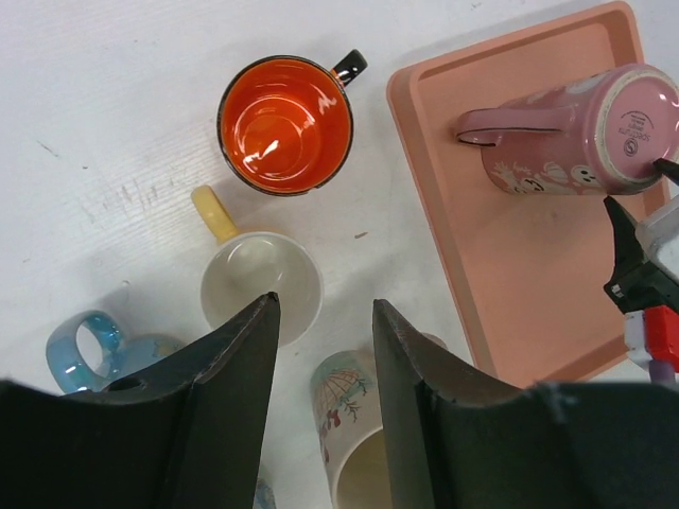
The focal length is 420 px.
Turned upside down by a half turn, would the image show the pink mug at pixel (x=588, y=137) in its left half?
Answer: yes
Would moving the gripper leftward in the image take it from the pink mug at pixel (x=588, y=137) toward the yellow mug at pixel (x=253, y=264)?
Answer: yes
